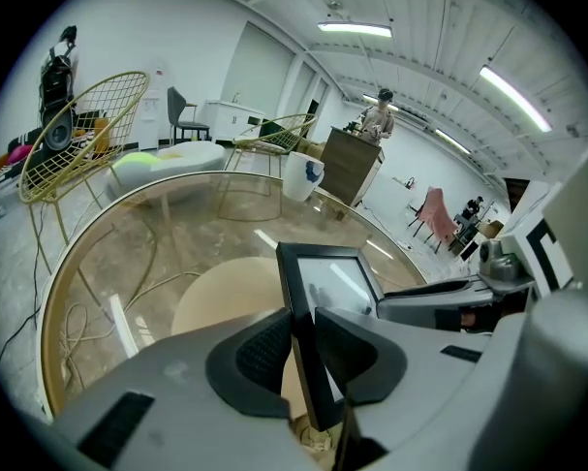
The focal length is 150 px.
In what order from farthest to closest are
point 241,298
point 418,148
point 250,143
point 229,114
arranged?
point 418,148
point 229,114
point 250,143
point 241,298

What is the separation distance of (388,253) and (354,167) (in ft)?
3.373

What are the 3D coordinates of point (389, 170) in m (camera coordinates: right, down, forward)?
(3.324, -2.299, 4.295)

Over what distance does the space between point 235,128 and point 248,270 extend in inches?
108.21

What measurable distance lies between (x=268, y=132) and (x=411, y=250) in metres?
3.372

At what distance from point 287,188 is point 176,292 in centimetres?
54.5

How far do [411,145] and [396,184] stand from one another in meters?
3.226

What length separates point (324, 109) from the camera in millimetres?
3840

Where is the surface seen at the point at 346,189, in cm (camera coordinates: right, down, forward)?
(46.2, -41.0, 122.1)

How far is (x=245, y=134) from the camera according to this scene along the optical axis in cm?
235.9

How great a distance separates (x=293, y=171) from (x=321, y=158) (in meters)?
1.171

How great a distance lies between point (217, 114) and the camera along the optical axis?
173.8 cm

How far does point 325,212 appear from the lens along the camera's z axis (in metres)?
0.425

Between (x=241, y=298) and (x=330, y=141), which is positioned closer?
(x=241, y=298)

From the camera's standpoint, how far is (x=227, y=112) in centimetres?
182.8

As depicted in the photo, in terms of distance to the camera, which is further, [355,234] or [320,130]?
[320,130]

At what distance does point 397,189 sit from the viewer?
7.060 feet

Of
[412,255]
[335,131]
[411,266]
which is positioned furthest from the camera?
[412,255]

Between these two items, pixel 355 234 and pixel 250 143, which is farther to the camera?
pixel 250 143

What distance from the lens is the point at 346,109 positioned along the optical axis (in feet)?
13.802

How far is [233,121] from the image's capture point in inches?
79.51

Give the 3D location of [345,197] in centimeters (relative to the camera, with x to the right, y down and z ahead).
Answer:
(46.2, -34.7, 125.5)

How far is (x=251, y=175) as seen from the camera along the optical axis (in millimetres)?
359
